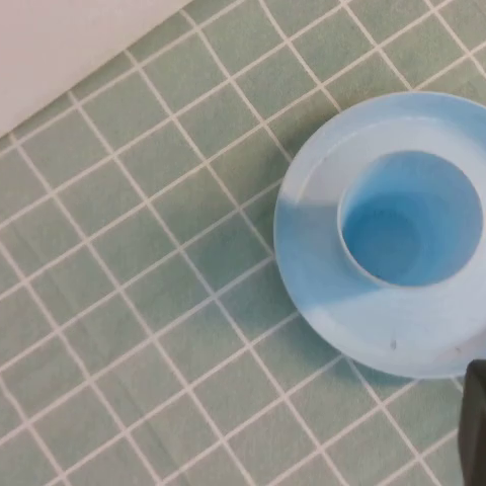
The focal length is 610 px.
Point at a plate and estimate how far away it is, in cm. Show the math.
Location: (318, 254)
Endpoints: (422, 92), (422, 378)
Size in the image = 378 - 92 = 286 px
Actual size ≈ 19.7 cm
Distance = focal length * actual size / size in the image = 610 * 19.7 / 286 = 42.0 cm
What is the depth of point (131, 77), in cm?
45.0
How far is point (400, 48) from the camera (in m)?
0.46
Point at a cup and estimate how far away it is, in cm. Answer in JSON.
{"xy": [410, 219], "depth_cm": 42.1}
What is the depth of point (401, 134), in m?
0.44
